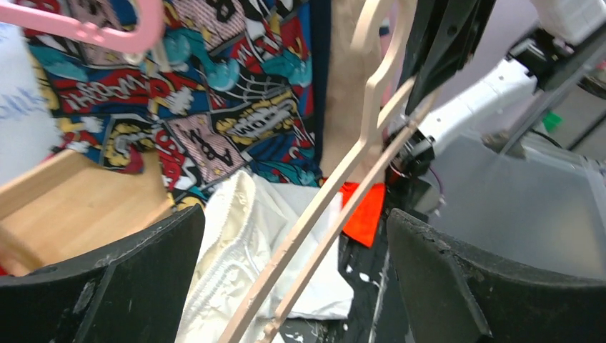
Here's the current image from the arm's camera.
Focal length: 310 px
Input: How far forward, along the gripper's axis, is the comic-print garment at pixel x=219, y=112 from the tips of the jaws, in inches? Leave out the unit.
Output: 13.0
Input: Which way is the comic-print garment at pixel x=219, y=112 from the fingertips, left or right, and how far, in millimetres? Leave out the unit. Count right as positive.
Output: -128
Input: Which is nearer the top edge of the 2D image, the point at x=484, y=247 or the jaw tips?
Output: the jaw tips
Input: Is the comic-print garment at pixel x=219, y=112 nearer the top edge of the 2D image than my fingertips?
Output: yes
